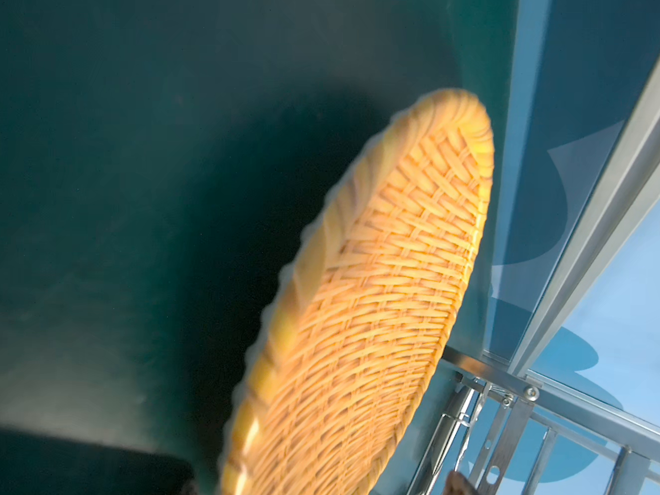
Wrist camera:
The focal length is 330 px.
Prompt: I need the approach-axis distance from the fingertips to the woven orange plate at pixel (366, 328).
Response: 4.6 cm

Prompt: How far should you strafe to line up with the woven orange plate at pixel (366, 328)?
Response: right by 1.7 cm

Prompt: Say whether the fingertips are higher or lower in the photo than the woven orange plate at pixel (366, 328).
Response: lower

